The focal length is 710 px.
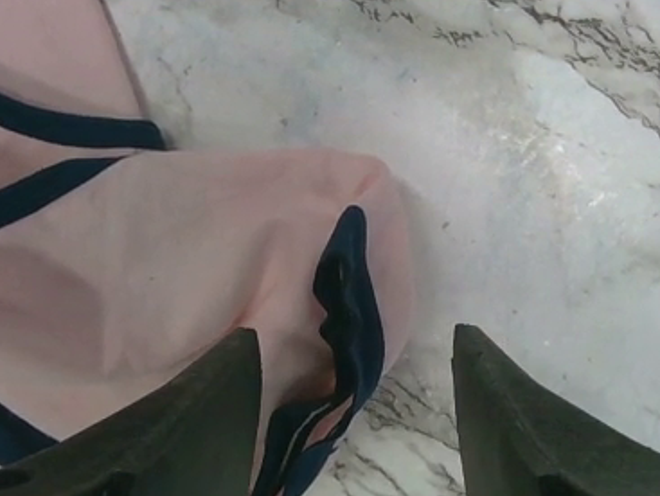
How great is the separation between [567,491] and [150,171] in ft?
0.50

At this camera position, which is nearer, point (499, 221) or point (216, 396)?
point (216, 396)

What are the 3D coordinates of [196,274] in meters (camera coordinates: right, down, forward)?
(-0.035, 0.007, 0.190)

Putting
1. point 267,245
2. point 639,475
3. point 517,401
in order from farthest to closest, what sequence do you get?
1. point 267,245
2. point 517,401
3. point 639,475

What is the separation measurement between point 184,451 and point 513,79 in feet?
0.45

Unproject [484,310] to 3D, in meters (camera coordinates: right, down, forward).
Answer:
(0.044, 0.018, 0.200)

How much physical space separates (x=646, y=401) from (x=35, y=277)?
0.18m

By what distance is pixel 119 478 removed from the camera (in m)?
0.08

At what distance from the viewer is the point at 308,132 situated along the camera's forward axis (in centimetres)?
19.4

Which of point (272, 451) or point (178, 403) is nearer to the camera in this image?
point (178, 403)

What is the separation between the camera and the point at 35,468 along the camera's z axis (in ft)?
0.27

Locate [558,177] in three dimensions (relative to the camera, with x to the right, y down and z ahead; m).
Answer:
(0.063, -0.020, 0.191)

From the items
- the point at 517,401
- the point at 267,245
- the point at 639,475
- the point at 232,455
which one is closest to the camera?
the point at 639,475

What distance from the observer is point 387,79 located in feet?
0.62

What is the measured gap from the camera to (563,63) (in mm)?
185

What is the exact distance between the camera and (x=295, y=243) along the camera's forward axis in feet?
0.61

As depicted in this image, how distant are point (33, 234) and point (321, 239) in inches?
3.05

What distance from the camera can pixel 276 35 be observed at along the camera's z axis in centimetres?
19.0

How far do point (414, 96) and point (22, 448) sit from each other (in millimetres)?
153

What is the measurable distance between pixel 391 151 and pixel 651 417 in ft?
0.36

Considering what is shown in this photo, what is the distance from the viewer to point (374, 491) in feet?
0.70

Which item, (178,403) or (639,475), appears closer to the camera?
(639,475)

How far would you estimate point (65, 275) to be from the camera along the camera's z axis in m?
0.19
